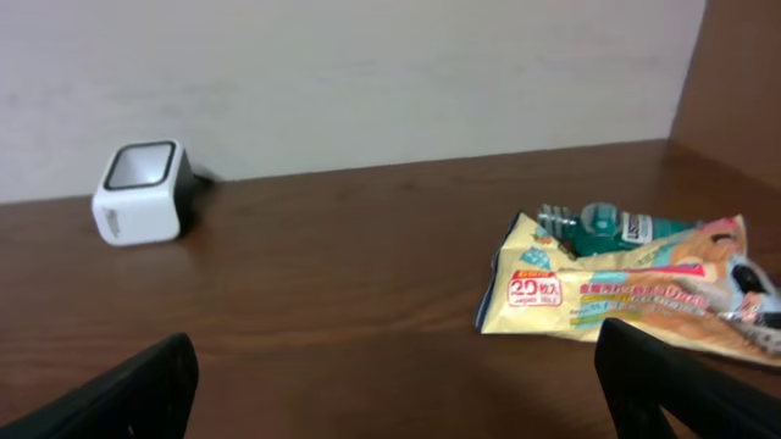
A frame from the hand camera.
[request] Is the packet at pixel x=681, y=285 located on the left relative to the gripper in this image?
[reply] No.
[request] Advance the TCP 8 cm along its approach direction: would it remain short of the packet at pixel x=681, y=285?
[reply] Yes.
